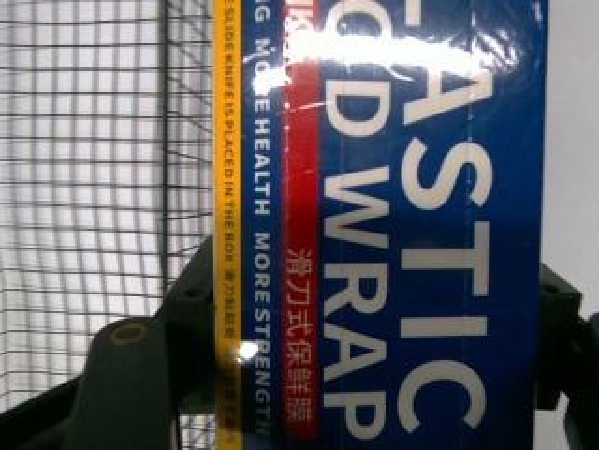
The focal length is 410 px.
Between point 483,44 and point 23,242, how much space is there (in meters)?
0.282

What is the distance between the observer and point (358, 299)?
2.22 inches

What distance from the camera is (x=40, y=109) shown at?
247 millimetres

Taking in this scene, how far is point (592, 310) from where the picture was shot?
8.07 inches

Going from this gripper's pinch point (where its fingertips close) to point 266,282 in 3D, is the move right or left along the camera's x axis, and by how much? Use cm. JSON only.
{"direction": "left", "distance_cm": 1.9}

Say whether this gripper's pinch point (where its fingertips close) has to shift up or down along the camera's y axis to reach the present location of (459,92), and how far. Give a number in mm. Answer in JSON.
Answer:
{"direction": "up", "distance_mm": 24}

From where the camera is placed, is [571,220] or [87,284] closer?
[571,220]

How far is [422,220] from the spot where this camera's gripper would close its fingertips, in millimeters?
57

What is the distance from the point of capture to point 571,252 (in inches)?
8.01

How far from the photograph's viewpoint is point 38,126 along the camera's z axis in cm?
24.8

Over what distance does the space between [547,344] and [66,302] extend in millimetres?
265

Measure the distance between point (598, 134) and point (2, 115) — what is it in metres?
0.334

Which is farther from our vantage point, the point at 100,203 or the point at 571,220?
the point at 100,203

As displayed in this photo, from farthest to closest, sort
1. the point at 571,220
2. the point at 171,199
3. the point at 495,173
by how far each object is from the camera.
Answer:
the point at 171,199
the point at 571,220
the point at 495,173

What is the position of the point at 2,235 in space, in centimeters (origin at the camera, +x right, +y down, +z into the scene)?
(-18.3, 0.6, 25.9)

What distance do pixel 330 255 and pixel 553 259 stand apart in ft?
0.647

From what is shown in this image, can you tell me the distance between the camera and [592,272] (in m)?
0.203

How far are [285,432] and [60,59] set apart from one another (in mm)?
261

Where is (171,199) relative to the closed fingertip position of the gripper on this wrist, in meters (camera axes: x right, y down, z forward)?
(-0.087, -0.021, 0.125)

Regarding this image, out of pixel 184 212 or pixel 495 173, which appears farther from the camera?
pixel 184 212

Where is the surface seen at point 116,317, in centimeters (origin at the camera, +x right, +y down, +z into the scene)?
(-10.9, 5.6, 24.9)

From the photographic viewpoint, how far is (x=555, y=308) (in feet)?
0.198

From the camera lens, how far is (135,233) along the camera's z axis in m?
0.242

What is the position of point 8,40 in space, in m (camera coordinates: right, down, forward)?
(-0.171, -0.109, 0.247)

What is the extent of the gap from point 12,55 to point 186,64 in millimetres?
109

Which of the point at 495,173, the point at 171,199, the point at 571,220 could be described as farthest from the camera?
the point at 171,199

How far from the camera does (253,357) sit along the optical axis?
0.190ft
